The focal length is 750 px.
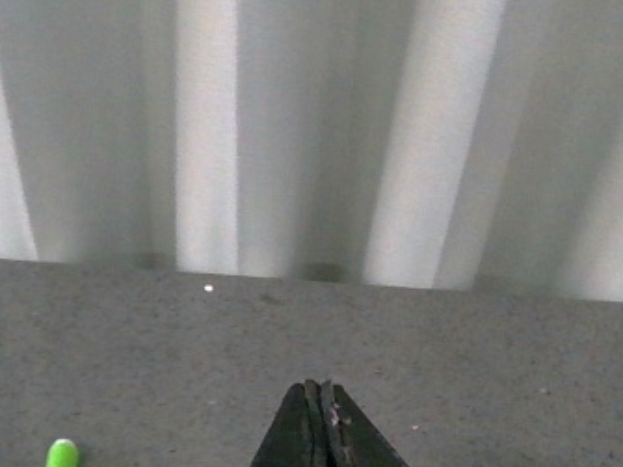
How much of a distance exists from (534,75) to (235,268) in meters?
0.25

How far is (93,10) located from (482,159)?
0.28 m

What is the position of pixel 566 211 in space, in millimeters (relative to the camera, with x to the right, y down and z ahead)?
(191, -17, 582)

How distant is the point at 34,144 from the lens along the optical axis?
1.617 ft

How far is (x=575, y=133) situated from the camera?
54.7 centimetres

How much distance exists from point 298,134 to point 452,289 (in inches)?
6.82

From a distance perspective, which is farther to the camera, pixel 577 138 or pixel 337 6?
pixel 577 138

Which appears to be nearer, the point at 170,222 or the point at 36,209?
the point at 36,209

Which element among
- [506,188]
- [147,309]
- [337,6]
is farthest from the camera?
[506,188]

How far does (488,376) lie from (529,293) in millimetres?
150

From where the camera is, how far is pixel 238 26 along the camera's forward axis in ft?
1.46

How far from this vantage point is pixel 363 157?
0.55m

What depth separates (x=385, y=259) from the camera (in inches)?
22.30

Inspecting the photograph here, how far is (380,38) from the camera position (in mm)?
496

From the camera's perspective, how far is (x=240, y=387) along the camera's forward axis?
0.46m

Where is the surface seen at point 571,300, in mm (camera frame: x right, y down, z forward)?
(196, 51, 583)

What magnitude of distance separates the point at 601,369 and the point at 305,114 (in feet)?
0.86

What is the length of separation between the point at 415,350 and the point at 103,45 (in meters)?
0.29

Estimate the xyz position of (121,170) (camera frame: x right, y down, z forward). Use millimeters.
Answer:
(-144, -48, 552)

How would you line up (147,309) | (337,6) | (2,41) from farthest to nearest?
(147,309) → (337,6) → (2,41)

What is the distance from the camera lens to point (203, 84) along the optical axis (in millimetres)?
479

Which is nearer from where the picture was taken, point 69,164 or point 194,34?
point 194,34

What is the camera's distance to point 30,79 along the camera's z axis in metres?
0.47
